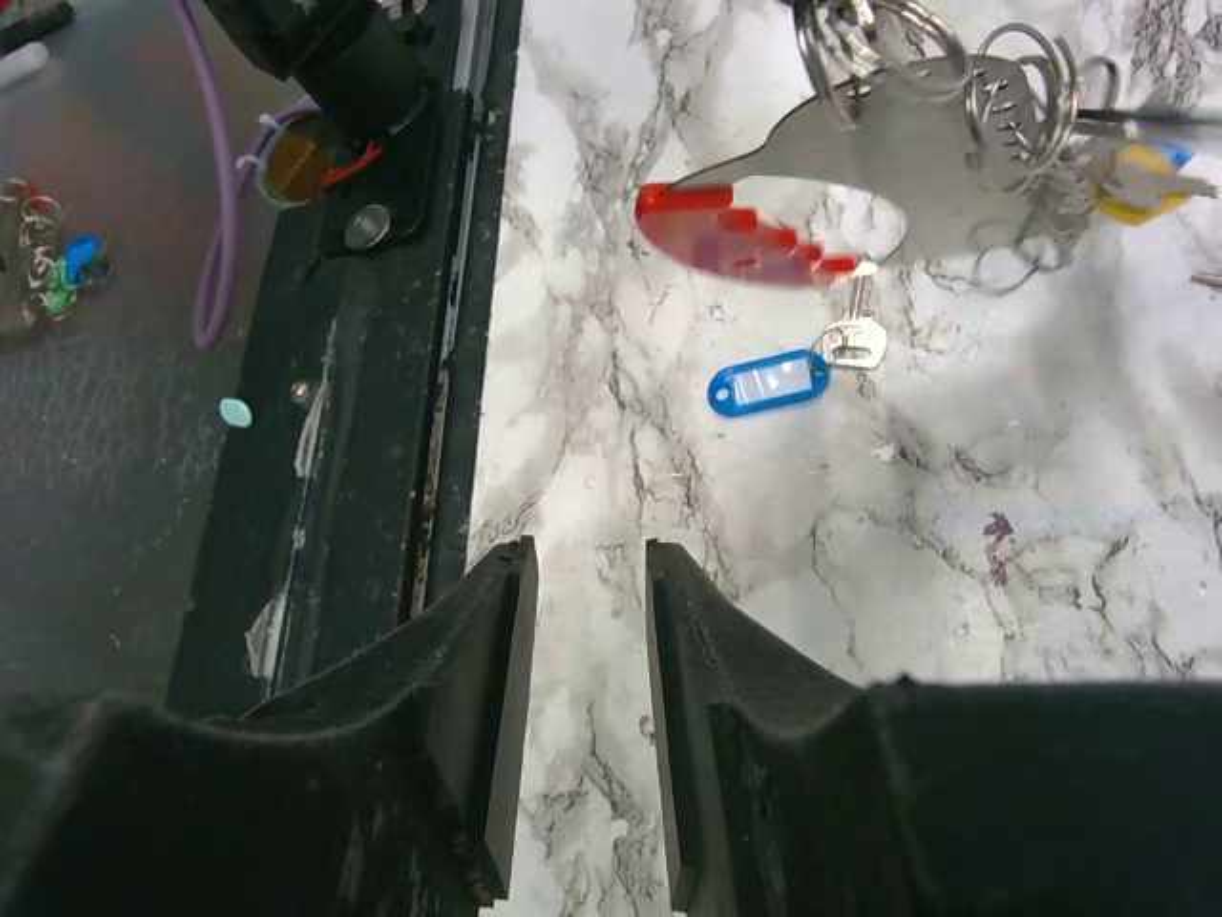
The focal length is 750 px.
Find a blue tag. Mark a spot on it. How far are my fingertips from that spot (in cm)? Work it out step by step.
Where the fingertips would meet: pixel (587, 562), depth ≈ 14.9 cm
Blue tag: pixel (783, 381), depth ≈ 30.0 cm
Forward = object depth - fingertip depth = 30.0 - 14.9 = 15.1 cm
Right of the fingertips ≈ 7.3 cm
Down from the fingertips ≈ -5.3 cm
Total distance = √(forward² + right² + down²) = √(15.1² + 7.3² + (-5.3)²) = 17.6 cm
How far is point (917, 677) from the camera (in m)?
0.246
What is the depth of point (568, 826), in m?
0.268
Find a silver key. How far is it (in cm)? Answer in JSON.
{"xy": [850, 342], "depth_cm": 29.7}
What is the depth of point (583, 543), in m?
0.307
